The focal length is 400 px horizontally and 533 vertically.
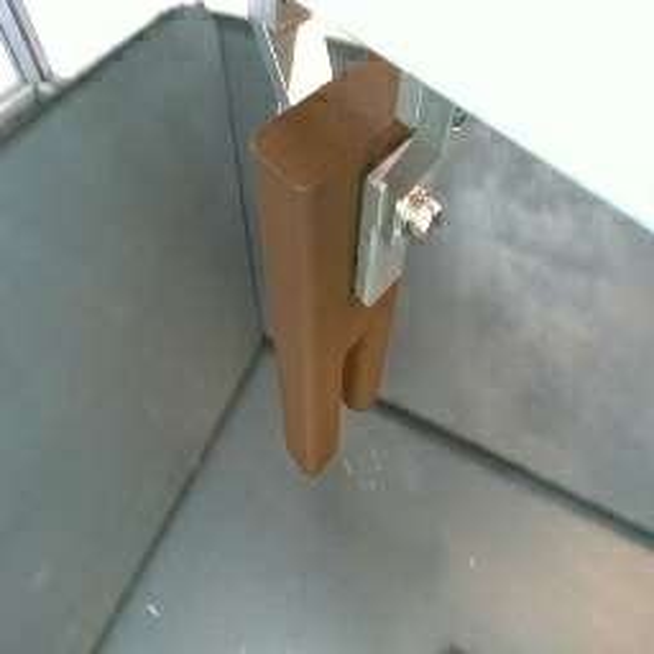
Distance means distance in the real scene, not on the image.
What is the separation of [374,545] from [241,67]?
12.89 inches

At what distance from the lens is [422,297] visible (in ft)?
1.081

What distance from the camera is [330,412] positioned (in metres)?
0.201

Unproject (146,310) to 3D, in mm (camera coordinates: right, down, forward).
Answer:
(-133, -11, 307)

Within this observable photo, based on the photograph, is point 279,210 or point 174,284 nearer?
point 279,210

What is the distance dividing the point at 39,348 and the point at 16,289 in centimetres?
3.1

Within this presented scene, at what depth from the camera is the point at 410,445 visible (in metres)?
0.332

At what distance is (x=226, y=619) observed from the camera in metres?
0.275

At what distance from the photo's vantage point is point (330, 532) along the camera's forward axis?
301 millimetres

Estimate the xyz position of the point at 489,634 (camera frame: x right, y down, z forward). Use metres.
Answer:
(0.114, 0.154, 0.266)

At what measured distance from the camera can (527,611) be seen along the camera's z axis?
27.2 cm

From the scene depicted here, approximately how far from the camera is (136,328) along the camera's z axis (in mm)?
300

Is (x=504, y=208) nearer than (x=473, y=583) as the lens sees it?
No

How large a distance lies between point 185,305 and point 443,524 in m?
0.241

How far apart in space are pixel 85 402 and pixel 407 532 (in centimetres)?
24.1

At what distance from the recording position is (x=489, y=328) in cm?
31.3

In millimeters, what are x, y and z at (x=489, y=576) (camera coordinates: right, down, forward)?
(121, 132, 283)

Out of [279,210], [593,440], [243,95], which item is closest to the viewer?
[279,210]

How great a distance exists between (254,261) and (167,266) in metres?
0.084

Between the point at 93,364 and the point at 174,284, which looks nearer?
the point at 93,364

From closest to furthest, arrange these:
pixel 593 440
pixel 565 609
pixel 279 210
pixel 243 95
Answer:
pixel 279 210 → pixel 565 609 → pixel 593 440 → pixel 243 95

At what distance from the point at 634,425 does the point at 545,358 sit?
0.221 feet

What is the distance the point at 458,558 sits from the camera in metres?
0.290
